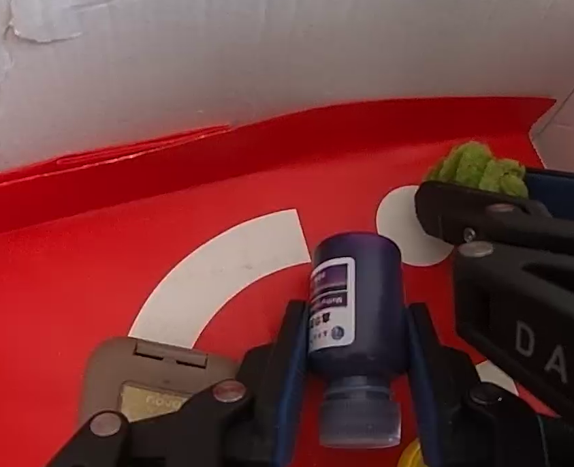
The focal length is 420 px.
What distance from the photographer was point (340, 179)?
0.149 metres

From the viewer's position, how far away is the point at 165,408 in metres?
0.096

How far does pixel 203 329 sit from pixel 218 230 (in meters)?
0.033

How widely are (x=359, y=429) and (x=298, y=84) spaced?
9.6 centimetres

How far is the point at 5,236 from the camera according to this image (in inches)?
4.89

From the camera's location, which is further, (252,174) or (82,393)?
(252,174)

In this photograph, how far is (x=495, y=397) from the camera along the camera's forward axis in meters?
0.071

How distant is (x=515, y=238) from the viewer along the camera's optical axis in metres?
0.071

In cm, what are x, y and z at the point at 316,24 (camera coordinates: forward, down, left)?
(10.1, -5.5, -0.6)

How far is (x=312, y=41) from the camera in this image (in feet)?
0.345

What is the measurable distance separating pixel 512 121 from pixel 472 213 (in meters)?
0.083

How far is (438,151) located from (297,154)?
5.9 cm

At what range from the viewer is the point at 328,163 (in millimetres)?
149

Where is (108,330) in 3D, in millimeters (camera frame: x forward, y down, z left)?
(120, 30, 56)

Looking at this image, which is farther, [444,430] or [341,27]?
[341,27]

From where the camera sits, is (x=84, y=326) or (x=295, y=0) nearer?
(x=295, y=0)

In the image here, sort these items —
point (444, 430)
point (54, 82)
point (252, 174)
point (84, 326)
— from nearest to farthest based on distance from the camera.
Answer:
point (444, 430) < point (54, 82) < point (84, 326) < point (252, 174)

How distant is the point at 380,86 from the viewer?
126 millimetres

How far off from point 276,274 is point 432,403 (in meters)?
0.070

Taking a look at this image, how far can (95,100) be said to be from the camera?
0.101 metres

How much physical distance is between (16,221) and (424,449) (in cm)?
13.8

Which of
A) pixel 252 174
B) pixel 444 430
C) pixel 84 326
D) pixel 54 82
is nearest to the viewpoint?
pixel 444 430

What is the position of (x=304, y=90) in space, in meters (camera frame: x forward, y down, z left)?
(0.121, -0.043, -0.005)
